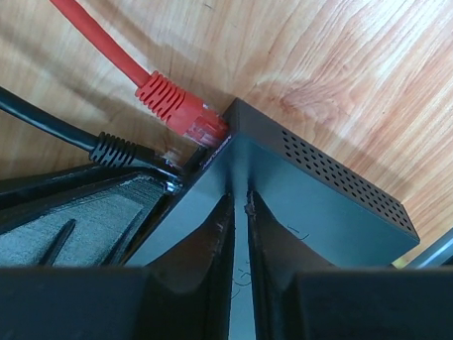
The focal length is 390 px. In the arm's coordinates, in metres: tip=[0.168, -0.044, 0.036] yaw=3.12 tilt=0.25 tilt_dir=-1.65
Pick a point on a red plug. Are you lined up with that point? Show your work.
Red plug: at (179, 109)
Spot straight below the gripper: (240, 162)
Offset right in the image ≈ -0.021 m
Offset up in the image ≈ 0.037 m
Image right, in the arm's axes = (cos(yaw), sin(yaw)) = (cos(3.12), sin(3.12)) = (-1.000, 0.022)
Image up, in the arm's axes = (-sin(yaw), cos(yaw)) = (-0.022, -1.000)
Move = offset right × image right + offset up × image up = -0.021 × (-1.000, 0.022) + 0.037 × (-0.022, -1.000) = (0.020, -0.037) m
Goal = tip + move = (0.168, -0.044) + (0.020, -0.037) = (0.188, -0.081) m
Length of the move = √(0.020² + (-0.037)²) = 0.042 m
Lined up (within 0.02 m)? 0.042 ≥ 0.02, so no
